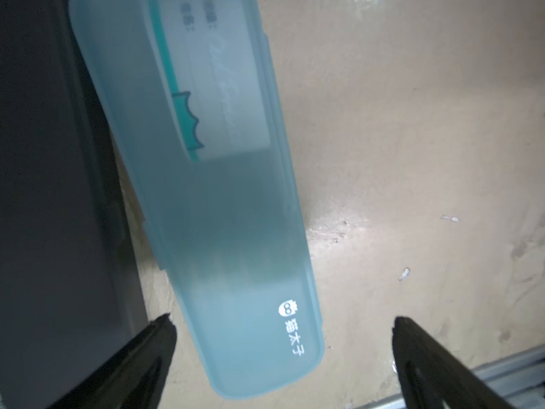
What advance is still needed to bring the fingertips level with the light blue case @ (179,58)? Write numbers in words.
forty-eight millimetres

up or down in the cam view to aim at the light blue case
up

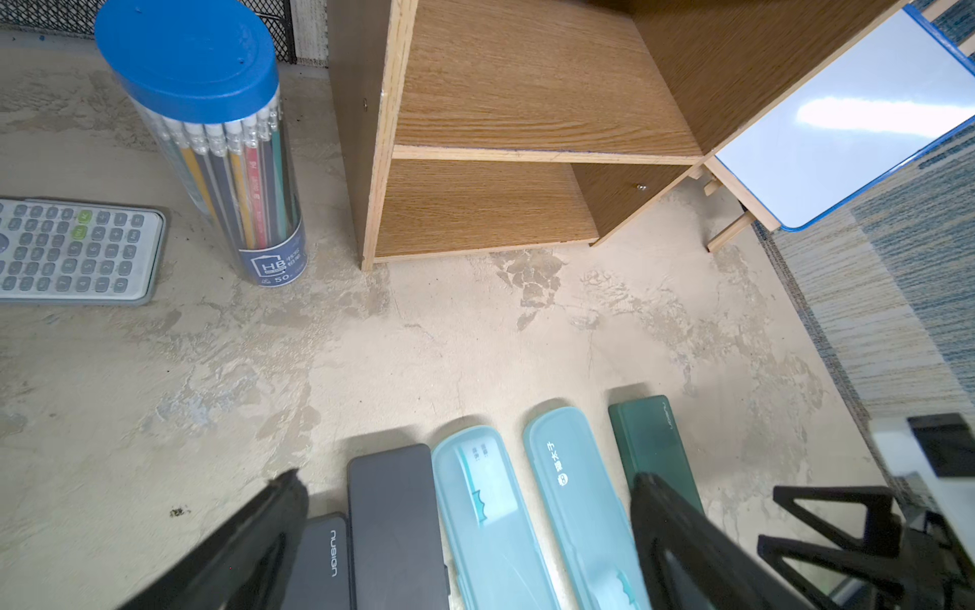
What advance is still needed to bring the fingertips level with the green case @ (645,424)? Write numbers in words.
two hundred twelve millimetres

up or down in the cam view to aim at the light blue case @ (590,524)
down

